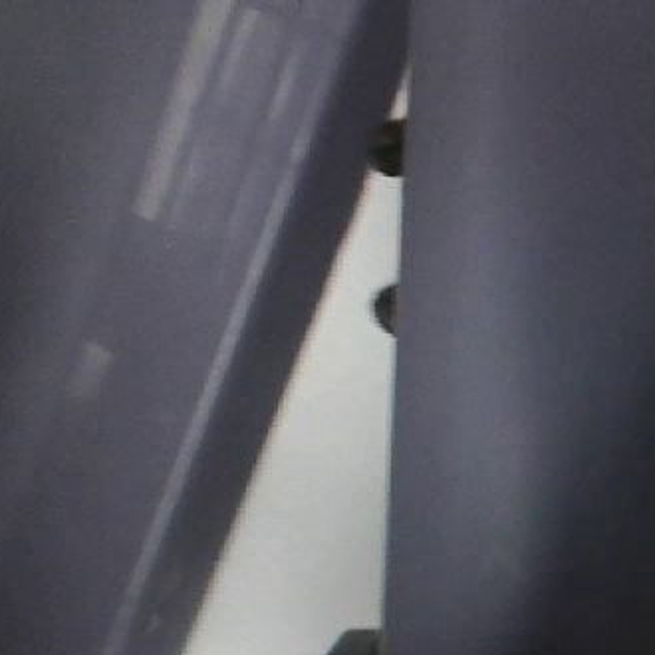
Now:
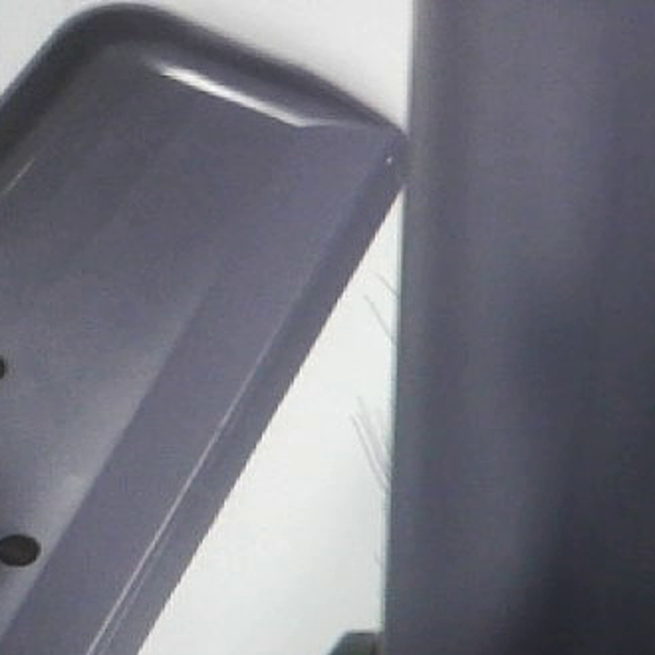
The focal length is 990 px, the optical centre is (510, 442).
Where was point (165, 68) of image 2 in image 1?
out of view
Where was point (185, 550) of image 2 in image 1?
[306, 263]
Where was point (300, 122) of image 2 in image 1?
out of view
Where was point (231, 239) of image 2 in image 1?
out of view
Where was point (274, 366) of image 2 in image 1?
out of view
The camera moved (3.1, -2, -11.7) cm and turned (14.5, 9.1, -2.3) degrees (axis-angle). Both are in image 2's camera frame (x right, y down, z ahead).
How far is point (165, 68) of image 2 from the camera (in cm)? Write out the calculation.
Same point in image 1: out of view, so can't triangulate
Estimated depth ≈ 27.3 cm
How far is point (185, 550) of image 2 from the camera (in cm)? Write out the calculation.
Same point in image 1: (306, 263)
Lens distortion: small
Corrected for the turn = (306, 263) rotated by (-14.5, -9.1, 2.3) degrees = (141, 502)
Shift in y = 502 − 550 = -48 px
Pixels from centre = 502 − 442 = 60 px
Depth = (focal length × move down − pixels from centre × move ahead) ÷ shift = (990 × (-2) − 60 × (-11.7)) ÷ (-48) = (-1980 − (-702)) ÷ (-48) = -1278 ÷ (-48) = 26.6 cm
